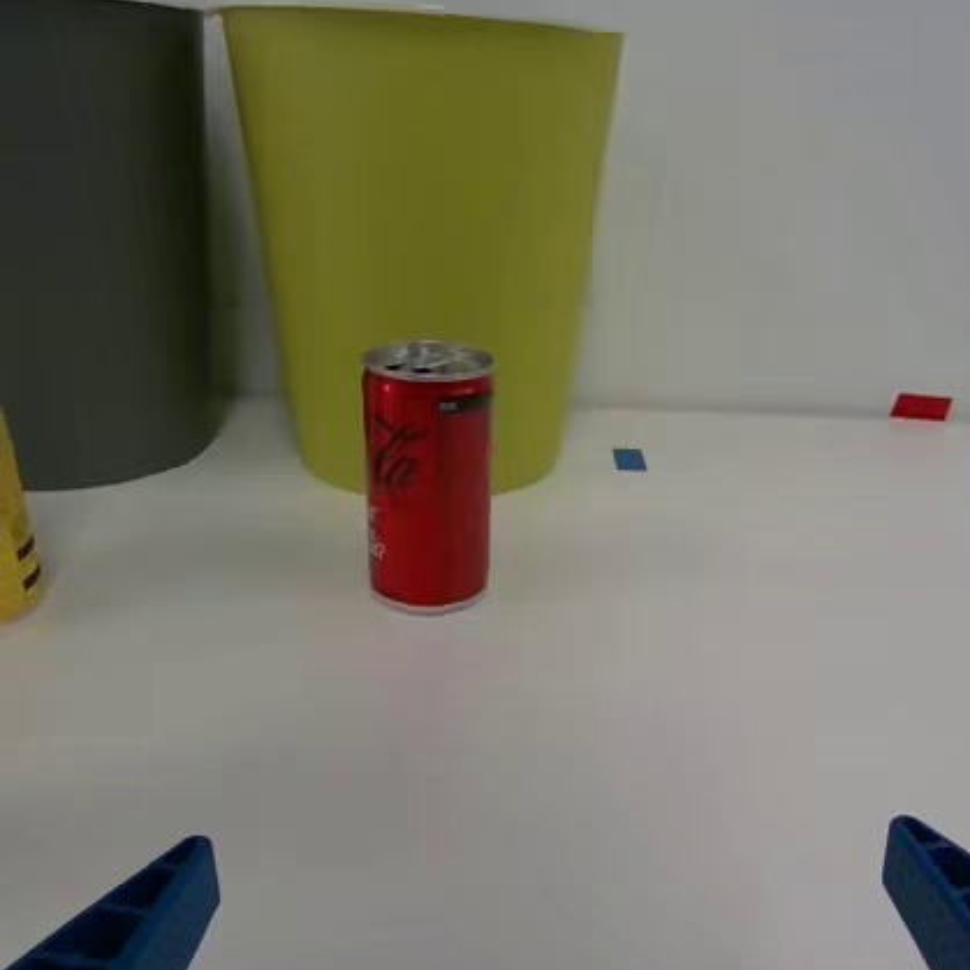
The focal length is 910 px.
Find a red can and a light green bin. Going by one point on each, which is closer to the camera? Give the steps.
Red can: pixel (427, 427), depth ≈ 34.5 cm
Light green bin: pixel (380, 179), depth ≈ 40.7 cm
Comparison: 34.5 < 40.7
Answer: red can
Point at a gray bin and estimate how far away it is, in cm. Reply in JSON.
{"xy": [103, 133], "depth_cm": 41.2}
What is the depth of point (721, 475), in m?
0.560
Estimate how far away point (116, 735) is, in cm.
31.0
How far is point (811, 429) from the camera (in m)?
0.654
